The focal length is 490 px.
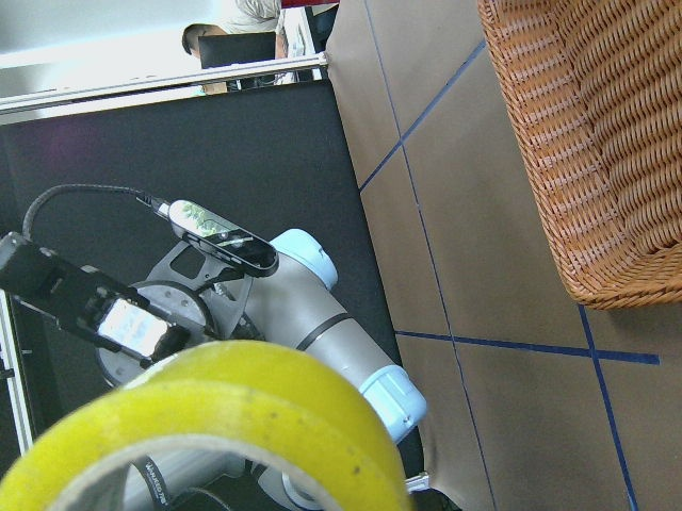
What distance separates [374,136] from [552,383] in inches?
27.26

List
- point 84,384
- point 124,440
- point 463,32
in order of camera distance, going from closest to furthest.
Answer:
point 124,440, point 463,32, point 84,384

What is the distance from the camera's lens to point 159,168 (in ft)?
4.310

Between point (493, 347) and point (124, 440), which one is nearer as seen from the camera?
point (124, 440)

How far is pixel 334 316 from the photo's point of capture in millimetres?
472

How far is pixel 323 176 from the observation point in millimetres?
1387

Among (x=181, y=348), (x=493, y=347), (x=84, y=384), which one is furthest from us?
(x=84, y=384)

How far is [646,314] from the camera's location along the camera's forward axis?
1.531 ft

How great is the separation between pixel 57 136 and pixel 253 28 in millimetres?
1583

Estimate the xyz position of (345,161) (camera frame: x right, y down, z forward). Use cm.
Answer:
(1.0, -26.4, 140.2)

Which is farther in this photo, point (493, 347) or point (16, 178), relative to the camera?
point (16, 178)

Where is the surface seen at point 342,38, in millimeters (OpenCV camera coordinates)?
(1, -530, 1213)

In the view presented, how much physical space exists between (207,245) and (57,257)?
103mm

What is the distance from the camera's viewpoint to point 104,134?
1.295 meters

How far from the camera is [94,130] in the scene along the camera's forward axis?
1291 mm

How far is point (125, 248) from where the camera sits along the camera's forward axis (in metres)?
1.267

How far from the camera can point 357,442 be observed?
0.361ft

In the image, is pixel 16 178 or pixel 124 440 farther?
pixel 16 178

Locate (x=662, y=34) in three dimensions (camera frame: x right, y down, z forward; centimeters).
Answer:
(24.7, -17.0, 37.9)

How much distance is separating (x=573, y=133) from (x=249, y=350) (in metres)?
0.448

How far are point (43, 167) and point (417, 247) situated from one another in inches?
38.27

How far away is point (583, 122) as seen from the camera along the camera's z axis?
472 mm

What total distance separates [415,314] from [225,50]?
1.458 meters
